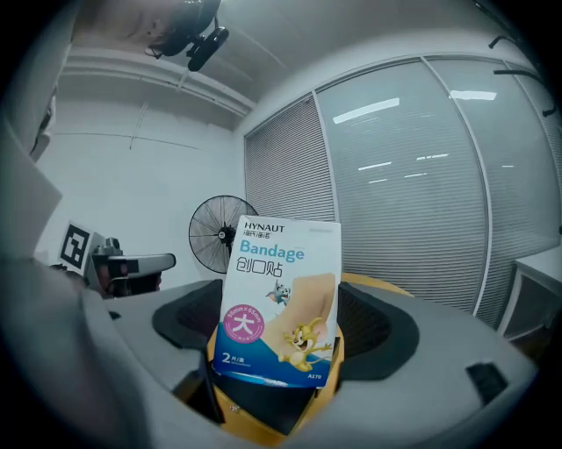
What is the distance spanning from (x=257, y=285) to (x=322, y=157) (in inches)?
44.55

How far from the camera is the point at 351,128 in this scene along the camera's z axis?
2.670 ft

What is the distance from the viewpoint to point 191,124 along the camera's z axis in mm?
1361

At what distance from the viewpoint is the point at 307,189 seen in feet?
3.634

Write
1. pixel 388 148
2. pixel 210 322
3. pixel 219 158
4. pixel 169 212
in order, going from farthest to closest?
pixel 219 158, pixel 169 212, pixel 388 148, pixel 210 322

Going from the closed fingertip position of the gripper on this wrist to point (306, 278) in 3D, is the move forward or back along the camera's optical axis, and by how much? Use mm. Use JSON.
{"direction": "back", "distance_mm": 19}

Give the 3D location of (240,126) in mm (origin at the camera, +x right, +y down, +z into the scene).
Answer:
(-610, -1415, 1703)

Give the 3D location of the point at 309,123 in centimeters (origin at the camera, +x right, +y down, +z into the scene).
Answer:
(26.5, -89.6, 104.1)

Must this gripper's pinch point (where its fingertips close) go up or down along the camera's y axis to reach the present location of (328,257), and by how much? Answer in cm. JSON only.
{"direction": "up", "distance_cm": 2.5}

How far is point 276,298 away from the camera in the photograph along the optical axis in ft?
0.267

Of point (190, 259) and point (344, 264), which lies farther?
point (190, 259)

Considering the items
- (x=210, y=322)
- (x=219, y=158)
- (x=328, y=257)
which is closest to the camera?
(x=210, y=322)

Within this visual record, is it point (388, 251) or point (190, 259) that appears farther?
point (190, 259)

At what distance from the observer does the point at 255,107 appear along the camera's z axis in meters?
1.481

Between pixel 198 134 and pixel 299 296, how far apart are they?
214.1 centimetres

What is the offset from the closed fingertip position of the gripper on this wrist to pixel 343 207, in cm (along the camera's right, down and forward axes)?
(47.0, -15.0, 80.9)

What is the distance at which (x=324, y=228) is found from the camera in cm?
10.2

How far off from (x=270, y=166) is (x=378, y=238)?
1206 millimetres

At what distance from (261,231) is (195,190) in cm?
168.9

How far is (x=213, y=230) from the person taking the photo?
4.079ft

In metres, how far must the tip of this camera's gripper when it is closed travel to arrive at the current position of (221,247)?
1.307

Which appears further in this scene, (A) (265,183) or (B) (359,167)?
(A) (265,183)

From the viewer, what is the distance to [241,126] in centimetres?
167.4

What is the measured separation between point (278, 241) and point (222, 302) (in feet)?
0.200

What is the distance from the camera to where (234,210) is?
1267 mm

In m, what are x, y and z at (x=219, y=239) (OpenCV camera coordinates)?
(-0.618, 0.195, 1.249)

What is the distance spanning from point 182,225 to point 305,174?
4.619 feet
